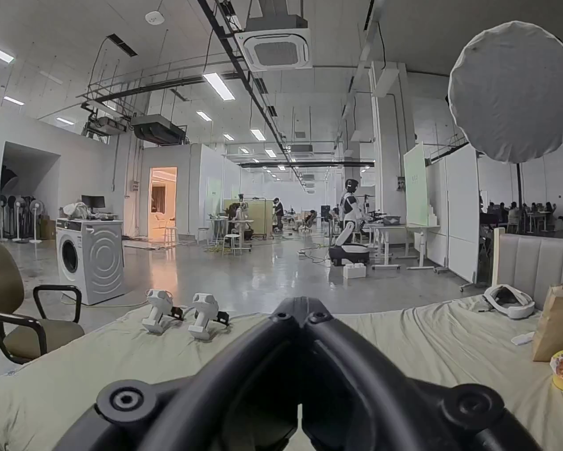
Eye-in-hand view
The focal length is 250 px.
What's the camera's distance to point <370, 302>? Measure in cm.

Around 260.0 centimeters.

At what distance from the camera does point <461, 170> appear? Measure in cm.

Its depth is about 269.0 centimeters.

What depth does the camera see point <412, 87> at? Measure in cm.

Around 571.3 centimeters.

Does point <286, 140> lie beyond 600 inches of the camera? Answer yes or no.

No

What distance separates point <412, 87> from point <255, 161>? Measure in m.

Best guess: 5.316 meters.

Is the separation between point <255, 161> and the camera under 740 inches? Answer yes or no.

Yes

